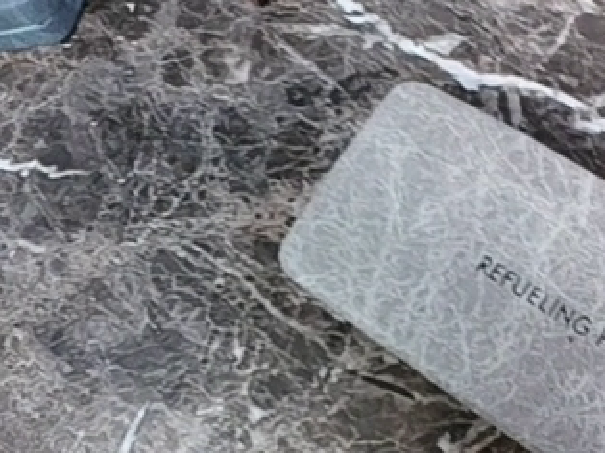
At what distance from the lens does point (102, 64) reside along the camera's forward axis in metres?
0.269

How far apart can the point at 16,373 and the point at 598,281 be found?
0.697 ft

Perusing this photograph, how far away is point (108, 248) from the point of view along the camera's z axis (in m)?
0.240

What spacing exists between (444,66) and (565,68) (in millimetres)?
40

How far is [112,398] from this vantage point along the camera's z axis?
22.2 cm

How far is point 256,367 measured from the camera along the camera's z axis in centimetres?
20.6

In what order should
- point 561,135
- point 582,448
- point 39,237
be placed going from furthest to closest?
point 39,237
point 561,135
point 582,448

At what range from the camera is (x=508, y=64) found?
20.5 cm

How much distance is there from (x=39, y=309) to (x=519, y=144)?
187mm

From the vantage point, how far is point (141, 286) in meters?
0.230

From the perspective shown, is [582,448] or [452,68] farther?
[452,68]

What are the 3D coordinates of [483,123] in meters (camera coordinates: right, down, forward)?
(0.047, -0.027, 0.166)

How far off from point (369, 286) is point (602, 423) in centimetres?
6.6

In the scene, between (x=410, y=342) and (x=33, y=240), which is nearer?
(x=410, y=342)

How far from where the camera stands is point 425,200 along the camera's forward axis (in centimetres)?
16.6

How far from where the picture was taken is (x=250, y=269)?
0.710 feet

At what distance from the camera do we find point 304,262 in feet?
0.567

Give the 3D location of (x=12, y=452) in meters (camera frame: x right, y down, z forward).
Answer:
(-0.115, 0.086, 0.232)

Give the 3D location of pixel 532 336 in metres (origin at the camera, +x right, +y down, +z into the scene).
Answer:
(0.054, 0.025, 0.147)

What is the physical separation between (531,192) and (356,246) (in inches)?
1.83

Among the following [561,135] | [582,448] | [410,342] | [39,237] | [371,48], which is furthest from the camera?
[39,237]

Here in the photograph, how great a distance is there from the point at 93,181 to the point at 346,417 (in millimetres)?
136

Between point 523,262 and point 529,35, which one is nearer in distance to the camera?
point 523,262
